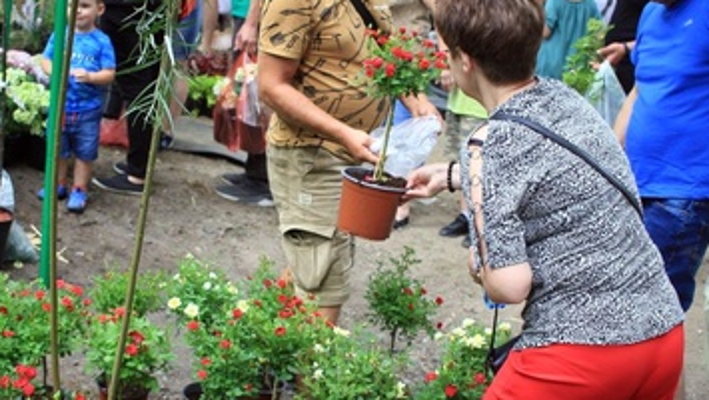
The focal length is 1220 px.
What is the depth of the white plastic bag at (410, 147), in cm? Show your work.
Endpoints: (370, 134), (438, 134)
Actual size ≈ 23.3 cm
Size in the image = 438 - 370 = 68 px
Distance = focal length · actual size / size in the image = 1220 · 23.3 / 68 = 418.0 cm
